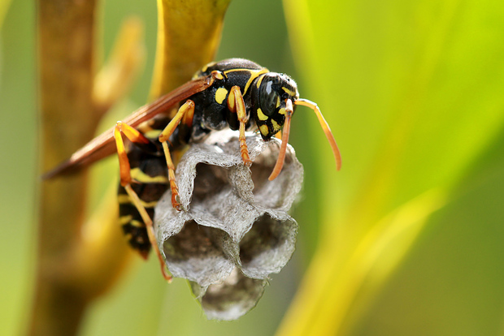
Estimate how far from the lens the surface at (332, 38) is. I need it in centimetres. No need to be exact.
~5 centimeters
I'd like the distance from the camera to the wasp at (191, 124). I need it in centimetres. No need to be exact.
~5 centimeters
Need depth of the surface at (167, 4) from the camera. I need it in centimetres. No need to be exact.
~4 centimeters
If you stretched a string from the wasp at (191, 124) straight to the surface at (167, 4), how long would it be, in centimetres? No need to be exact.
~1 centimeter
Camera distance of the surface at (497, 268), in centimetres? No need to be exact.
~5 centimeters
How far from the camera would you say the surface at (180, 73) is, in centimetres? No need to be exact.
~4 centimeters
What's the distance between the surface at (332, 38) and the surface at (497, 268), in centimetres? No need to be exact.
~2 centimeters
